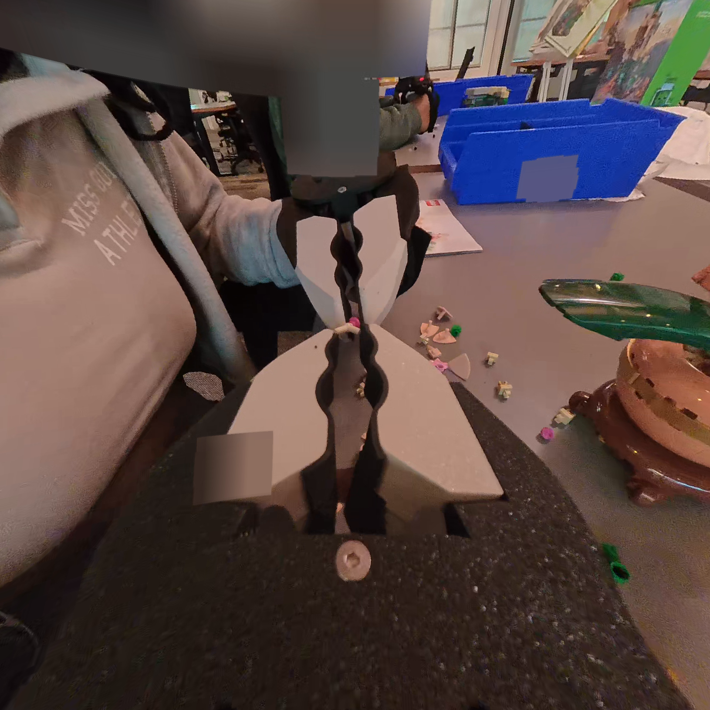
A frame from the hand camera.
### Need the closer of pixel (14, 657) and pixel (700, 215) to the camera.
Pixel (14, 657).

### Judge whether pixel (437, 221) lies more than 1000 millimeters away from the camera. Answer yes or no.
No.

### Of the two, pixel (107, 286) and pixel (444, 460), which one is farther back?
Pixel (107, 286).

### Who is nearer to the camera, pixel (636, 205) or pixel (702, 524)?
Pixel (702, 524).

